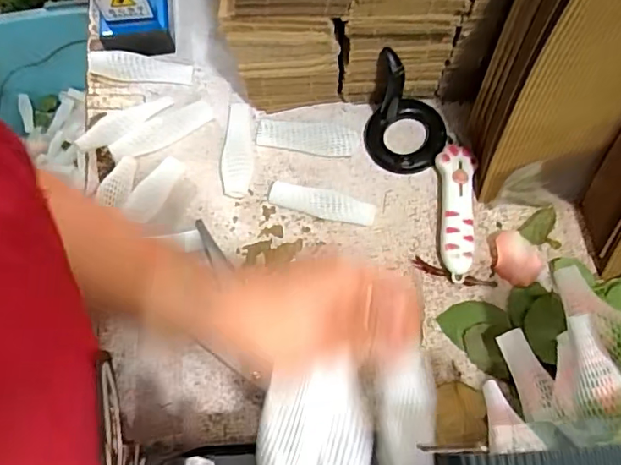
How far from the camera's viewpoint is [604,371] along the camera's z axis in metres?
0.299

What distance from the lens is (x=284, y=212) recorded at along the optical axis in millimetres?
450

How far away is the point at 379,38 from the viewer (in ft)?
1.307

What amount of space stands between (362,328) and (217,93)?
0.295 meters

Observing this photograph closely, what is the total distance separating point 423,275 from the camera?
43.7cm

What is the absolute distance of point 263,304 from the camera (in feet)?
0.874

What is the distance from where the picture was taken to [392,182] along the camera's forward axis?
18.30 inches

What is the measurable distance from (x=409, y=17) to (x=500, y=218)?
182mm

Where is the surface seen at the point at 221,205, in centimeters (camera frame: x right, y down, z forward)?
(-7.6, -2.3, 45.6)

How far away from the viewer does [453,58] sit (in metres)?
0.422

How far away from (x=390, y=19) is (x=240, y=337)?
24.7cm

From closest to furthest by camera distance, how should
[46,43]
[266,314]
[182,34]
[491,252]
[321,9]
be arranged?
[266,314] → [321,9] → [491,252] → [182,34] → [46,43]

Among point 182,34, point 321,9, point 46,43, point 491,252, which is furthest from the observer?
point 46,43

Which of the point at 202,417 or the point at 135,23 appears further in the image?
the point at 135,23

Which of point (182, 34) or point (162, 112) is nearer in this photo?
point (162, 112)

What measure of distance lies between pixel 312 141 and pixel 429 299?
0.539ft

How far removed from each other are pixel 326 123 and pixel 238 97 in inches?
3.39

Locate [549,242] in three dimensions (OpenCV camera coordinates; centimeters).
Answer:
(19.8, 0.8, 44.6)

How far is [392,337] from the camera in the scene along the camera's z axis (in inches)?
11.05

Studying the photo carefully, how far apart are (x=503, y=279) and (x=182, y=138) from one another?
0.299 metres

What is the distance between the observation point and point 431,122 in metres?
0.467

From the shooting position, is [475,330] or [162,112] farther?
[162,112]

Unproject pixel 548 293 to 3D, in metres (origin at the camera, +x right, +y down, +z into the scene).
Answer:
(0.186, 0.048, 0.420)
